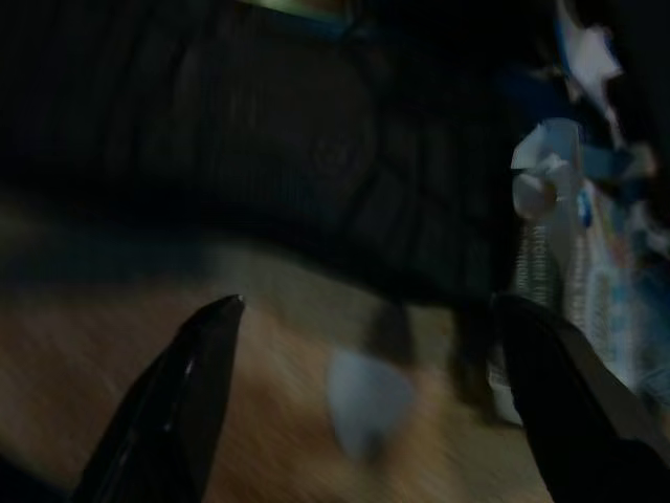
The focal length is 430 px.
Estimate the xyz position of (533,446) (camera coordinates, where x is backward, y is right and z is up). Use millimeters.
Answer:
(-83, 39, -39)

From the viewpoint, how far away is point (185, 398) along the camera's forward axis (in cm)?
7.0

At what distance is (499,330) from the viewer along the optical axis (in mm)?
101

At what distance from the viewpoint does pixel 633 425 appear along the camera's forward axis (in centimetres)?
6.4

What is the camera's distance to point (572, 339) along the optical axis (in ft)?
0.26

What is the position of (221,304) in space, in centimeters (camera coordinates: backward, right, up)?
(-9.7, -2.6, -1.3)

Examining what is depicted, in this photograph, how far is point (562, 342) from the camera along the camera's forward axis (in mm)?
78

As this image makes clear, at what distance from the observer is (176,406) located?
68 millimetres

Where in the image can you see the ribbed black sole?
[313, 156]

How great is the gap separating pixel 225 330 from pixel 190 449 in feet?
0.09

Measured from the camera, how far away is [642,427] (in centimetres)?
6.3

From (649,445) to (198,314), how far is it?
0.266 ft

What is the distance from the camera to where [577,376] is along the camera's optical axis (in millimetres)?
73

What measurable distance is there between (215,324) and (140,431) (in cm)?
2.7
